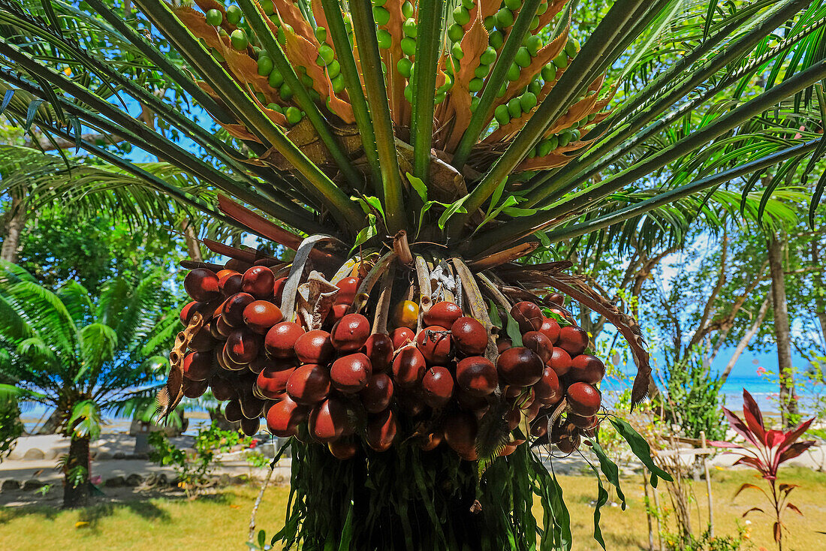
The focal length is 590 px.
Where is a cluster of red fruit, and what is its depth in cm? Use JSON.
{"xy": [379, 369], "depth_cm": 65.6}
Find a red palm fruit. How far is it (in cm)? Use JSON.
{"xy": [520, 366], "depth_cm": 65.5}
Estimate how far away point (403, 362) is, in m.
0.654
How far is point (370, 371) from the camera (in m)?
0.645
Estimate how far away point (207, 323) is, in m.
0.724
